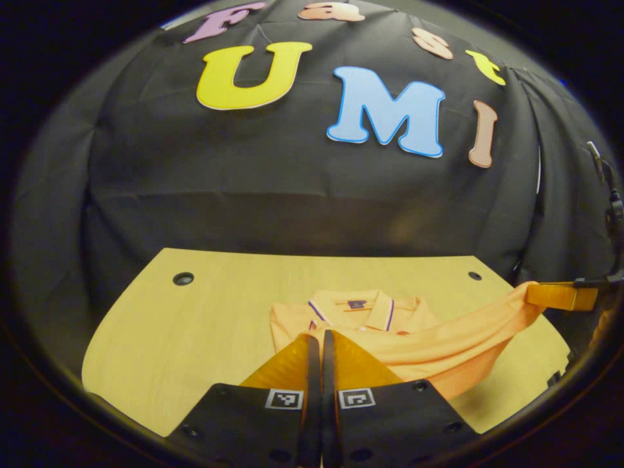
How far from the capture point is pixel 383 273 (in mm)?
569

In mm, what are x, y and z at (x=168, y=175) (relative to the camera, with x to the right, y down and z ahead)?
(-440, -210, 533)

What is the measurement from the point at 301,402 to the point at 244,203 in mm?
598

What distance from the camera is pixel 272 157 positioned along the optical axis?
0.560m

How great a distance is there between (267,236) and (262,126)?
0.367 meters

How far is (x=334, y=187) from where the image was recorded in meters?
0.604

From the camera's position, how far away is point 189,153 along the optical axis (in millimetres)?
521

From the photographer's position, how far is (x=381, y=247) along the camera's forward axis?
2.253 feet

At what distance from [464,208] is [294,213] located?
1.992 ft

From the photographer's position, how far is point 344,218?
0.640 metres

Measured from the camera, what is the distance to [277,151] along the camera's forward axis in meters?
0.554

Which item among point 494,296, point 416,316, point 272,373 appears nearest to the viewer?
point 272,373

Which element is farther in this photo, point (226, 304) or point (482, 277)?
point (482, 277)

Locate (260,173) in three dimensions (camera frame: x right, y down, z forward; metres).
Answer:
(-0.144, -0.191, 0.572)

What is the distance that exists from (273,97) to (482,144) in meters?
0.729

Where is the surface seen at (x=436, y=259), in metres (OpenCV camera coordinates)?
(0.434, 0.095, 0.673)

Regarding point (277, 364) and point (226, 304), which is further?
point (226, 304)

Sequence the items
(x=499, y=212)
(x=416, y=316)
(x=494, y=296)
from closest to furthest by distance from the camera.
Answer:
1. (x=416, y=316)
2. (x=494, y=296)
3. (x=499, y=212)

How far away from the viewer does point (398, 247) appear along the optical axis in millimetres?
691

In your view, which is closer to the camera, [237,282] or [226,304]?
[226,304]

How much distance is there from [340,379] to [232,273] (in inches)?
18.99

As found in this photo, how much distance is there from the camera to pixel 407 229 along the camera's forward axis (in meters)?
0.667

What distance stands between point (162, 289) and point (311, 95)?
2.252 feet
